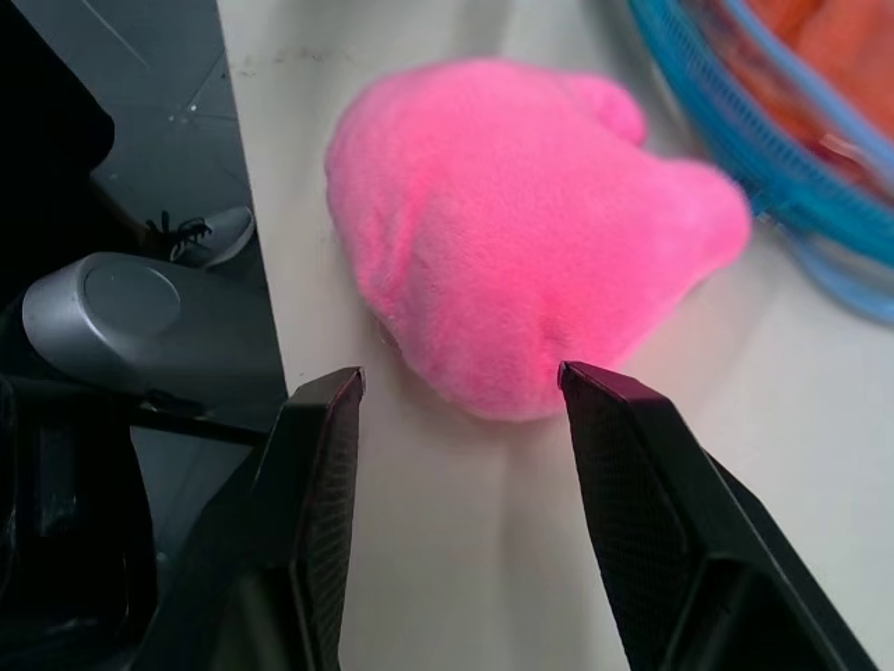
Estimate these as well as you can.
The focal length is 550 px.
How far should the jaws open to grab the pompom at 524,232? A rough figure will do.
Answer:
I'd put it at 79 mm.
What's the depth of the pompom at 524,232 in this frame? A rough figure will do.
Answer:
That's 111 mm.
